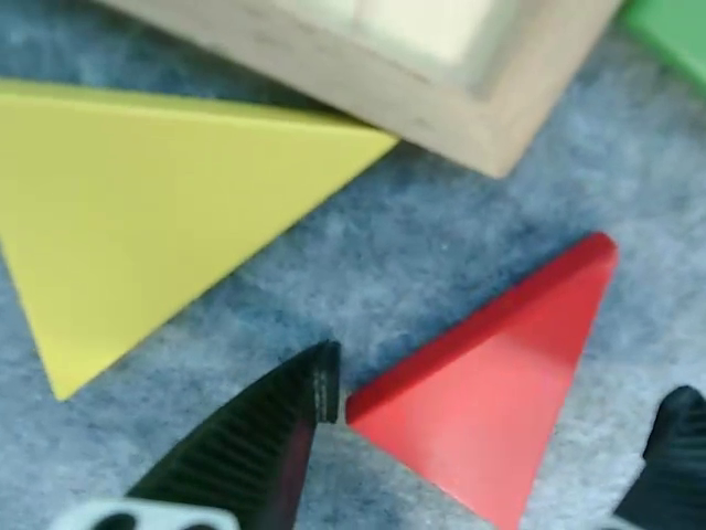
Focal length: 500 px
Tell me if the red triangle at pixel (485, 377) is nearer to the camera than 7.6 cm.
no
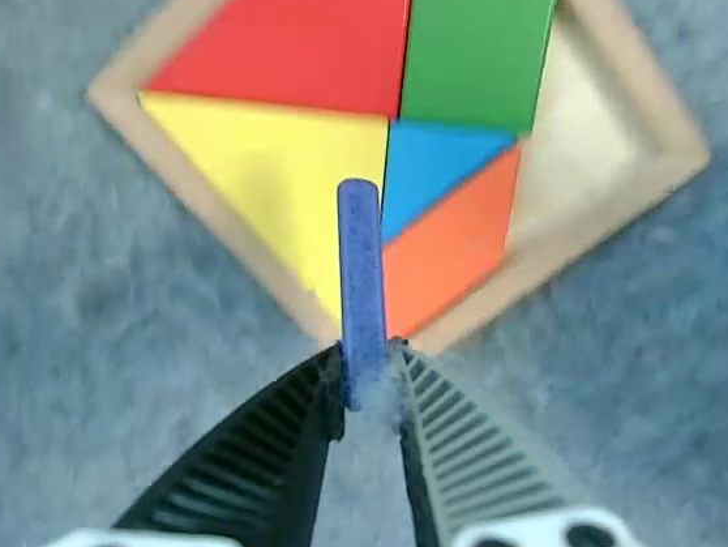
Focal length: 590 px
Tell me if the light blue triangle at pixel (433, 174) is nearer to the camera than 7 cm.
no
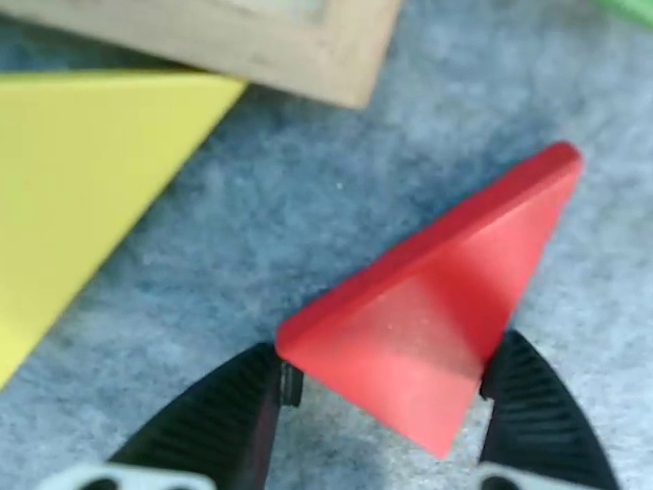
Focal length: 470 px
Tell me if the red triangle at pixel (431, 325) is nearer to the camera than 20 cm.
yes
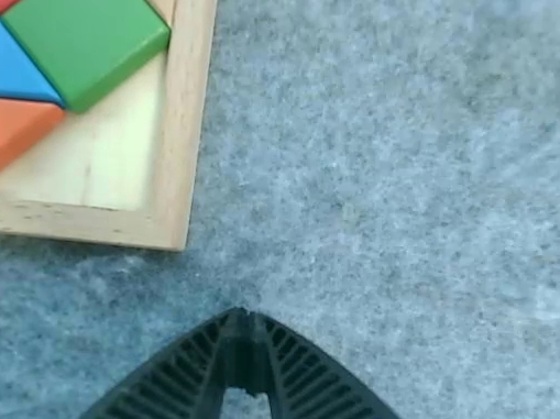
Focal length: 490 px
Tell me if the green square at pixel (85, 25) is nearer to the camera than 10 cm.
no
